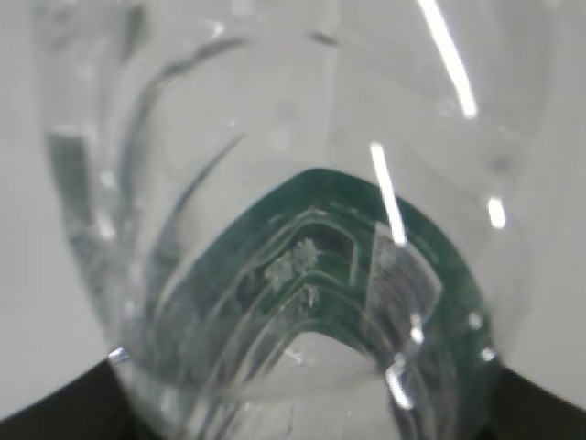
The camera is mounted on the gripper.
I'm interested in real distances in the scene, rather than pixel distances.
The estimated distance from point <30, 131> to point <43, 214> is 7.1 centimeters.
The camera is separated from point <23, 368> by 38.7 centimeters.
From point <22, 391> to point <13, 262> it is 11.4 centimeters.
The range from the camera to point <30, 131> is 36.2 centimeters.
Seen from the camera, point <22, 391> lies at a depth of 38.8 centimeters.
